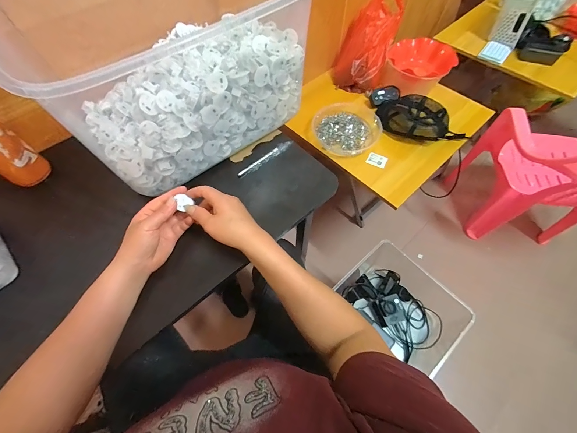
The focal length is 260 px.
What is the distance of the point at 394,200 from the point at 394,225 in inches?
20.09

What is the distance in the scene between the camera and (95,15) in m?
0.517

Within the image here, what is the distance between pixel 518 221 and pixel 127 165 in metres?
1.899

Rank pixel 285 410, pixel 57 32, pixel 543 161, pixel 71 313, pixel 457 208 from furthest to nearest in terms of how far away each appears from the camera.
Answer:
pixel 457 208
pixel 543 161
pixel 57 32
pixel 71 313
pixel 285 410

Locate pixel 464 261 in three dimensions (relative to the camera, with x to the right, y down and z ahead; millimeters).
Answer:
(780, 199, 1161)

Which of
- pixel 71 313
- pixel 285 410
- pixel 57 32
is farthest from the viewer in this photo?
pixel 57 32

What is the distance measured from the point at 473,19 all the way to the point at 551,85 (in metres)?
0.615

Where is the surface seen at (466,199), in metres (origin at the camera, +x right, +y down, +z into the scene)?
(1.039, -0.102, 1.534)

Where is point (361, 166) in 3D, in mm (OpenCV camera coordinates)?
(235, -160, 844)

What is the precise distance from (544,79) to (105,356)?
162.5 cm

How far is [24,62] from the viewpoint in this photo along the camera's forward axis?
47.8cm

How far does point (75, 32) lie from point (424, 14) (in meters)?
1.713

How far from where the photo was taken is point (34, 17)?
445 mm

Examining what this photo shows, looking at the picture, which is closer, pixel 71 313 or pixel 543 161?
pixel 71 313

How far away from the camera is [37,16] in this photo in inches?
17.59

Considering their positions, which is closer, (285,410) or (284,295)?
(285,410)

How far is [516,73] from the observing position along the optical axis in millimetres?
1133

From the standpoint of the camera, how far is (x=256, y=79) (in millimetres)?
439

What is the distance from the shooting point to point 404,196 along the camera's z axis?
2.574 ft

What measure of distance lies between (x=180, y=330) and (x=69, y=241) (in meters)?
0.657

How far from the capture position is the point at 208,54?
19.38 inches

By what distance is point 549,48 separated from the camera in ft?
3.874

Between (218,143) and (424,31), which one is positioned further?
(424,31)
